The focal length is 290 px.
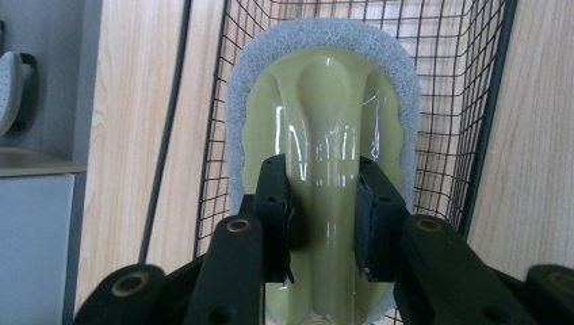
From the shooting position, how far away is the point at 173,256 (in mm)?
307

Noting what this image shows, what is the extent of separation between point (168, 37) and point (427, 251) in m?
0.319

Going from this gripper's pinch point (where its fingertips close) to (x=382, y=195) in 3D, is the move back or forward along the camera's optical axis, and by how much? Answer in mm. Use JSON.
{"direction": "back", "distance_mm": 34}

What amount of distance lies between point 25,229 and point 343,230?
146.1 cm

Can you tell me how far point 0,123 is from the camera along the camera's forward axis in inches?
54.09

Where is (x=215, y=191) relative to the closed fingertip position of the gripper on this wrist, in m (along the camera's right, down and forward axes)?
(-0.077, 0.020, 0.164)

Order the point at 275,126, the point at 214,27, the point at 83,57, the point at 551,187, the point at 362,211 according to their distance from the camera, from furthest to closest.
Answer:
1. the point at 83,57
2. the point at 214,27
3. the point at 551,187
4. the point at 275,126
5. the point at 362,211

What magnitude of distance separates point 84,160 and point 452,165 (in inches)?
59.31

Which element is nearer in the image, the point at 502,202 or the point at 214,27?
the point at 502,202

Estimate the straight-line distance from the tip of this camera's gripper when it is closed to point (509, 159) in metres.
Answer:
0.151

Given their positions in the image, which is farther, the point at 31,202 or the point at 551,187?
the point at 31,202

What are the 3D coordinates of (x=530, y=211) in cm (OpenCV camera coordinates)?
(15.2, 3.1, 18.3)

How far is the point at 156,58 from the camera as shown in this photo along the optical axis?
0.309 metres

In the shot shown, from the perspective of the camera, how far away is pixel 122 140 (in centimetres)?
33.4

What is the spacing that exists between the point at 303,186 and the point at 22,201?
4.642 ft

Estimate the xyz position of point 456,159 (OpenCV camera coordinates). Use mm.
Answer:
(115, -2, 198)

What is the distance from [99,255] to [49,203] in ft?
3.556

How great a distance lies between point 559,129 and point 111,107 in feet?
1.331

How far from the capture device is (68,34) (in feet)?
4.357

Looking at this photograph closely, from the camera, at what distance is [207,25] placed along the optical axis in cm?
27.9

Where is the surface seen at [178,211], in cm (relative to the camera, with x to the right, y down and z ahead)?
(-11.3, 5.1, 30.3)

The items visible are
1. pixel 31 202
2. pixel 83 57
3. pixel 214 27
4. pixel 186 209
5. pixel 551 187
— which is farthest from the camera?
pixel 83 57

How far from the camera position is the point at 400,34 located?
0.208m

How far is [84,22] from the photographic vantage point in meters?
1.278

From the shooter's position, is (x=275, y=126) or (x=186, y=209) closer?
(x=275, y=126)

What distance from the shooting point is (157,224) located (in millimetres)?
315

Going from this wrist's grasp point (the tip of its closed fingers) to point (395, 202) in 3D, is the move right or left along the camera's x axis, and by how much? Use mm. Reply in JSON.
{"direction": "right", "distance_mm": 19}
